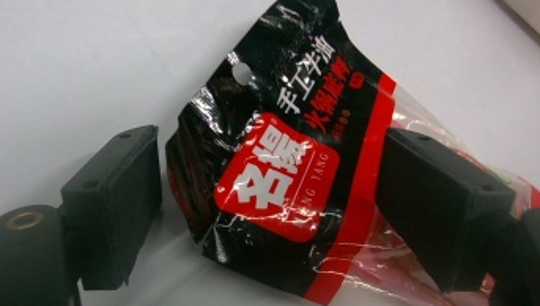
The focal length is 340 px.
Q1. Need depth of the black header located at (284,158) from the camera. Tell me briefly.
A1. About 4.4in.

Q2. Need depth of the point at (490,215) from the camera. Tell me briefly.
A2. About 2.9in.

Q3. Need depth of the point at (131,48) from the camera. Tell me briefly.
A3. About 5.0in.

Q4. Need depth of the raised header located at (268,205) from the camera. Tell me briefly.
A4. About 3.9in.

